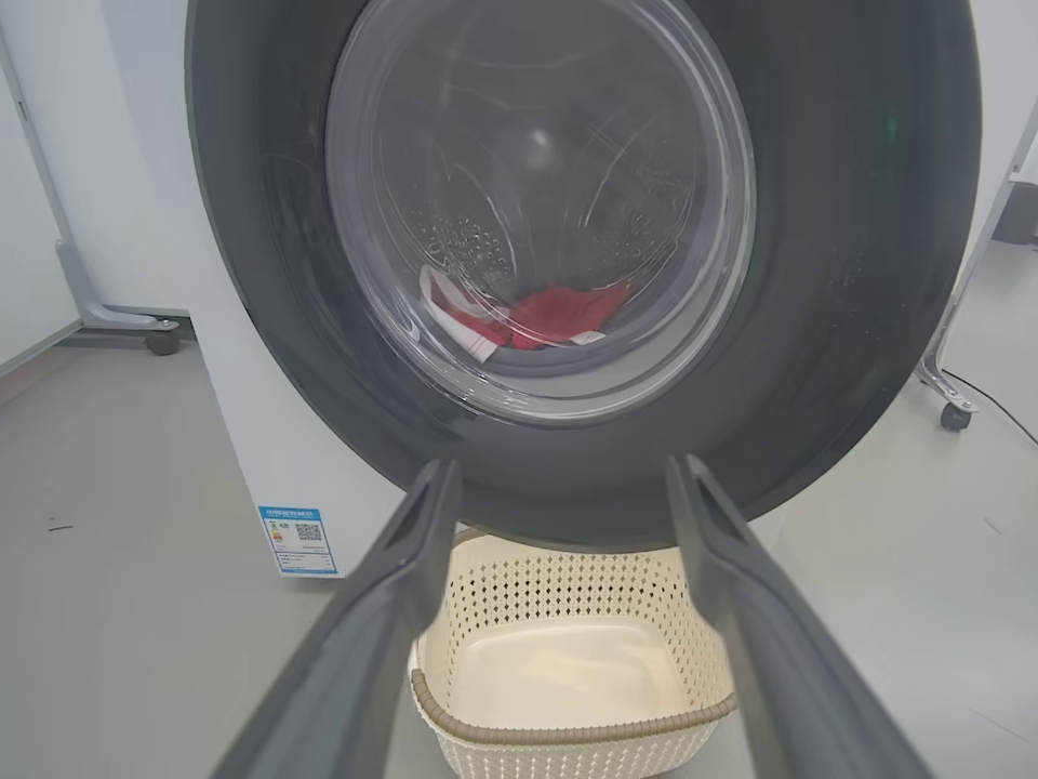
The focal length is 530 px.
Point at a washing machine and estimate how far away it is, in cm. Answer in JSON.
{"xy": [686, 290], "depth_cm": 39.1}
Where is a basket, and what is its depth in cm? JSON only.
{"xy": [570, 677], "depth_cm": 47.0}
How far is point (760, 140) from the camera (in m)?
0.32
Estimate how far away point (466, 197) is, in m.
0.38
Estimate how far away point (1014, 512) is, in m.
0.72
